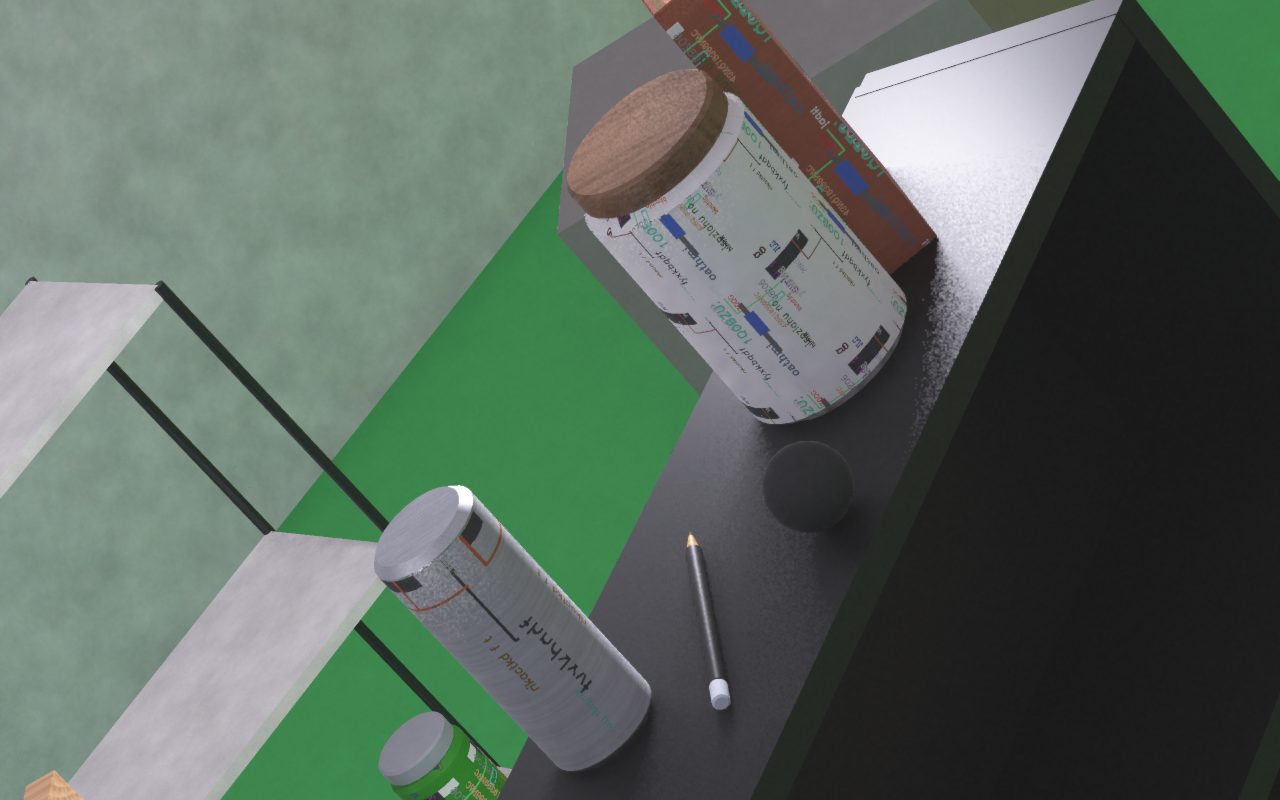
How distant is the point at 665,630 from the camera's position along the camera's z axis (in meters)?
2.28

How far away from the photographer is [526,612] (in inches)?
86.21

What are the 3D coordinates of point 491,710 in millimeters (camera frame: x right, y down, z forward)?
(-150, 314, 5260)

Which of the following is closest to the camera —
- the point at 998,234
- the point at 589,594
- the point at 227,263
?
the point at 998,234

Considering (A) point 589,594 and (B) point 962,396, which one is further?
(A) point 589,594

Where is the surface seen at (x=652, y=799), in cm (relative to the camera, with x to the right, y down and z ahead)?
(0.5, 16.8, 218.4)

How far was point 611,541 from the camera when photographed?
5353 millimetres

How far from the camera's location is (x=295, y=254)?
5878 mm

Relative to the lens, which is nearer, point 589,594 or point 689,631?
point 689,631

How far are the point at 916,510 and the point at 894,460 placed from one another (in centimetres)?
2.5

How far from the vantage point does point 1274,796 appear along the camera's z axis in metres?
2.66

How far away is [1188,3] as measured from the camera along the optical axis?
5389mm

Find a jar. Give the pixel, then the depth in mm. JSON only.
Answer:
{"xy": [736, 247], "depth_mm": 2274}

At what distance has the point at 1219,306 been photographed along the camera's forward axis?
8.346 ft

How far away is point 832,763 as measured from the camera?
2423mm

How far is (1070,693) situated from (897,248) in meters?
0.27

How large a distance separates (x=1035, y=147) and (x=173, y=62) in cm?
348.3

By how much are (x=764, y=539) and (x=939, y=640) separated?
24.0 cm
